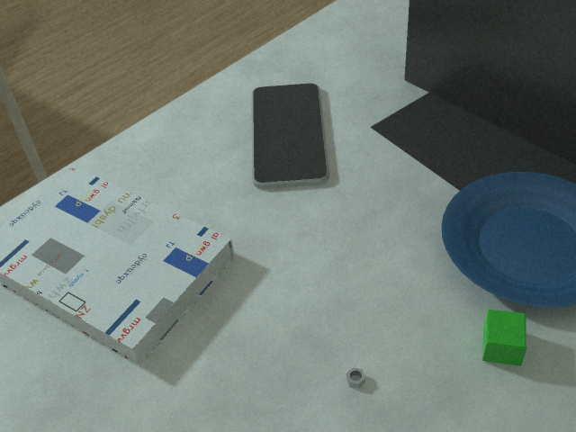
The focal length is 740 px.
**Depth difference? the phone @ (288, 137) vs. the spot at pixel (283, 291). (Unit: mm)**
120

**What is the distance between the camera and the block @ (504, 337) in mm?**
543

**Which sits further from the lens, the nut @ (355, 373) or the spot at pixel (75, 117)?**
spot at pixel (75, 117)

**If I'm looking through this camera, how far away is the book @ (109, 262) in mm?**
618

